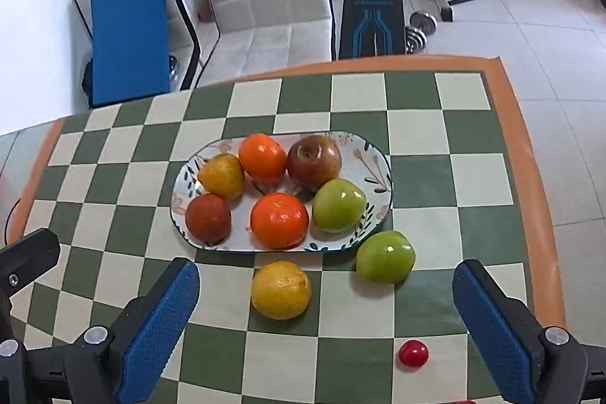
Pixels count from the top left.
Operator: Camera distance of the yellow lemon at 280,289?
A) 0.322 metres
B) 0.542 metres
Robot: A
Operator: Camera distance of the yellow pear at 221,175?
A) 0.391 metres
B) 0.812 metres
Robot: A
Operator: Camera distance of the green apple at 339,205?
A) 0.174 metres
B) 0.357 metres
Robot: B
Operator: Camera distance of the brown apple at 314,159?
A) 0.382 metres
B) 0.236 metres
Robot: A
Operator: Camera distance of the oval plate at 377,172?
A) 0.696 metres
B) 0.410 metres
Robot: B
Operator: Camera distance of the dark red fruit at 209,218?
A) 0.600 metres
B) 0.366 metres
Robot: B
